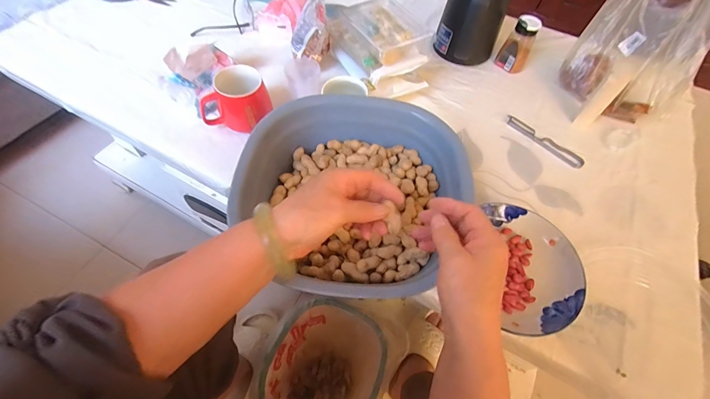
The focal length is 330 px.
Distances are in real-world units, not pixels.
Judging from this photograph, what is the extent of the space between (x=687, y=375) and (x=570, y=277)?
0.583 feet

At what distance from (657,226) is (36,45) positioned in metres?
1.281

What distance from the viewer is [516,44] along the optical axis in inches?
27.25

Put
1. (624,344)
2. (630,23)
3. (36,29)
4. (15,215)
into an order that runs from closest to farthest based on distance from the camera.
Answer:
(624,344) < (630,23) < (36,29) < (15,215)

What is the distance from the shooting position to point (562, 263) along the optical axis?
46.3 centimetres

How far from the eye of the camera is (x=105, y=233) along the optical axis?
1.155 metres

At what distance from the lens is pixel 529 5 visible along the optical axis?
1589 millimetres

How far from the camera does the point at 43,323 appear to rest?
0.779 ft

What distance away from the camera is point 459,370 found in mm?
258

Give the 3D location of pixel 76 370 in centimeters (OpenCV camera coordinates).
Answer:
(-18.8, 11.5, 22.0)

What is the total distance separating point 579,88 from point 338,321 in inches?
30.15

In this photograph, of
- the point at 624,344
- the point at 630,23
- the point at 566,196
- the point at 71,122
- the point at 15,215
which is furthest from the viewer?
the point at 71,122

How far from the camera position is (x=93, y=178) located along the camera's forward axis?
1.173 meters

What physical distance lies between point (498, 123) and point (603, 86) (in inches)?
7.12

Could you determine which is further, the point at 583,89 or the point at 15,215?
the point at 15,215

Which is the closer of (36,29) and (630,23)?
(630,23)

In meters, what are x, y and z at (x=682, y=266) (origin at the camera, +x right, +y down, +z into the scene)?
(0.494, 0.101, 0.493)

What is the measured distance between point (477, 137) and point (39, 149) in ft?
4.725

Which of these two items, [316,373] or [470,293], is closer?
[470,293]

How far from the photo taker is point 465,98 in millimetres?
683

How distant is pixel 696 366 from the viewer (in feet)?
1.398

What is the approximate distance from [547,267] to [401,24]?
19.17 inches

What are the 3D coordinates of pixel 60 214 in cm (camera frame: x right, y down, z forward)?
(-100.5, 5.0, 111.7)
